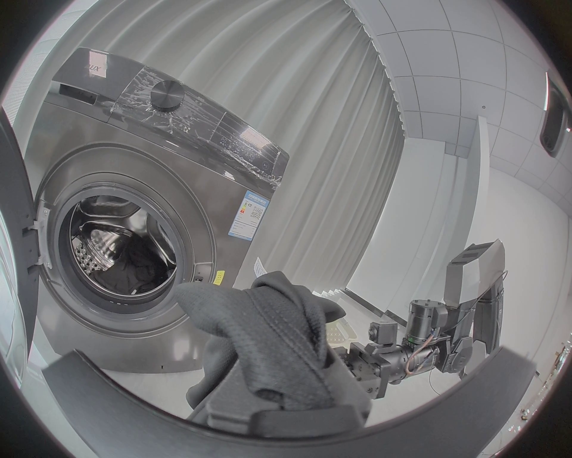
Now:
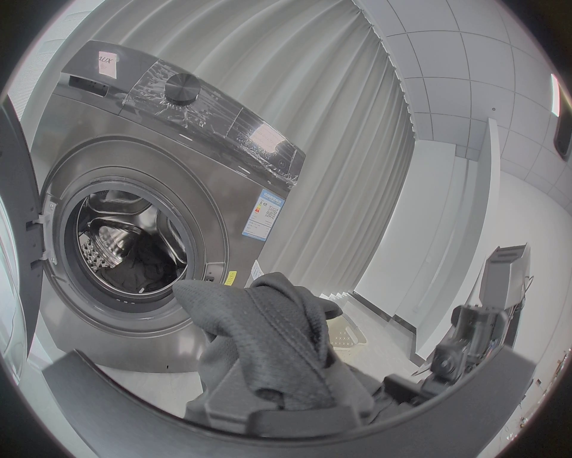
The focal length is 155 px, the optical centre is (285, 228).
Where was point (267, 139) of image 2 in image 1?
[250, 142]
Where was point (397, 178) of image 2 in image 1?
[387, 176]
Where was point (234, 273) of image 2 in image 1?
[222, 272]
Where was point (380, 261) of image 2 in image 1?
[371, 258]
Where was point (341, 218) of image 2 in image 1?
[330, 216]
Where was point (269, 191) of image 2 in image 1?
[254, 193]
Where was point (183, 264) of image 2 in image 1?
[174, 265]
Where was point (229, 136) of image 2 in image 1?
[213, 140]
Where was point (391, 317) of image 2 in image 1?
[384, 312]
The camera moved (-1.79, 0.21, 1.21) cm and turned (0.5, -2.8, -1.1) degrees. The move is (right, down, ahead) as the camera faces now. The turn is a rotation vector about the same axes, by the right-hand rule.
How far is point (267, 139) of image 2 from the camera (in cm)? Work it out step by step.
Match in image 1: (250, 142)
Lens distortion: too large to triangulate
Depth ≈ 28.5 cm
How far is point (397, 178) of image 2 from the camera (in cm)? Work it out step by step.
Match in image 1: (387, 176)
Lens distortion: too large to triangulate
Depth ≈ 178.8 cm
